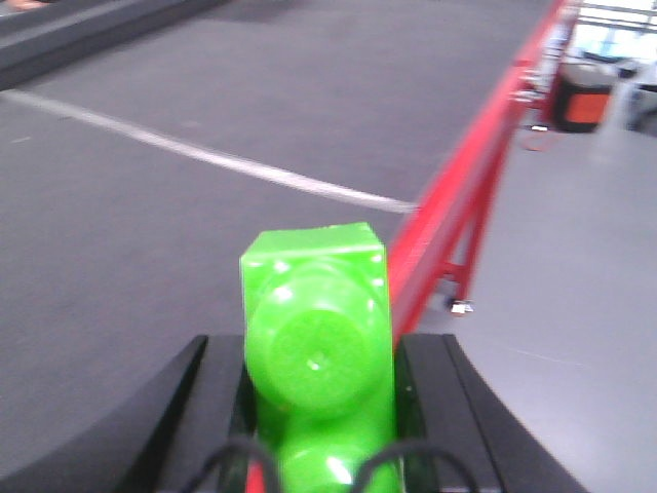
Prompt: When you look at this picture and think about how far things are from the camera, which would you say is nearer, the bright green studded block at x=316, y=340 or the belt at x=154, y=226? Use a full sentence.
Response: Checking the bright green studded block at x=316, y=340 against the belt at x=154, y=226, the one with less depth is the bright green studded block.

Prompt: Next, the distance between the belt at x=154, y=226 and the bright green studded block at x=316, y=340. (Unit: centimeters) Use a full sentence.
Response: The vector from the belt at x=154, y=226 to the bright green studded block at x=316, y=340 has a length of 59.2 cm.

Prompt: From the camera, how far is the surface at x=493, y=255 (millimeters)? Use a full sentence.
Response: Along the camera's viewing axis, the surface at x=493, y=255 is 1809 mm out.

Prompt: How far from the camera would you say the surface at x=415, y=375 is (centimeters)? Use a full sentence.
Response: Looking through the camera, the surface at x=415, y=375 is about 9.9 cm away.

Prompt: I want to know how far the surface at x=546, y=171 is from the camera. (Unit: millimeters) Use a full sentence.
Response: From the lens, the surface at x=546, y=171 is about 2226 mm away.

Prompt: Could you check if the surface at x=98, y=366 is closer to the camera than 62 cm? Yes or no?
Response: yes

